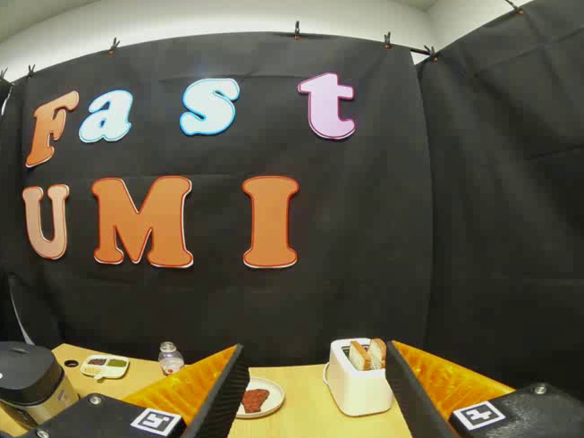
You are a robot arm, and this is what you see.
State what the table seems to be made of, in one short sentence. The table seems to be made of light wood.
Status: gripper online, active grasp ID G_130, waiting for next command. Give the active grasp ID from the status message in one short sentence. The active grasp ID is G_130.
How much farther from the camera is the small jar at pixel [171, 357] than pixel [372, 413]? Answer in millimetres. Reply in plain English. It's 90 millimeters farther away.
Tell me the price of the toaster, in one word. Unknown
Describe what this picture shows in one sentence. A two-fingered gripper with orange pads reaches toward a wooden table holding a toaster with bread, a plate of food and a few containers, in front of a black curtain with colourful letters on it.
